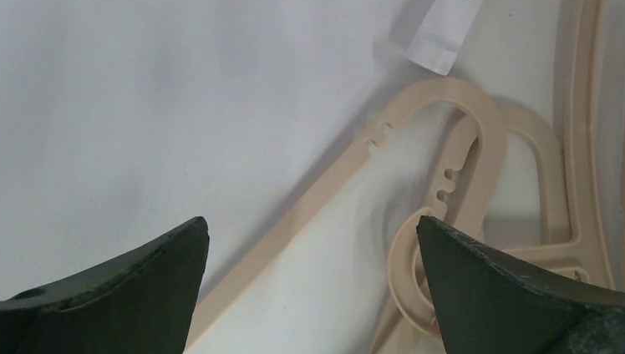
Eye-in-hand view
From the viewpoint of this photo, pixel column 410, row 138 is 23.6 cm away.
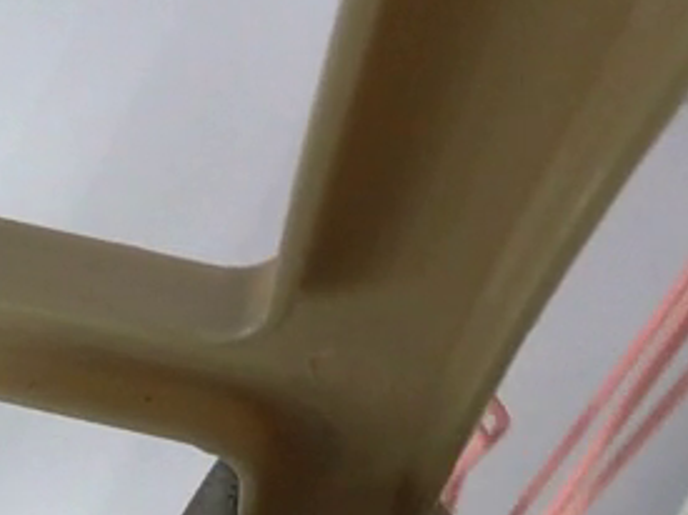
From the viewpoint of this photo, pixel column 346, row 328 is 8.5 cm away.
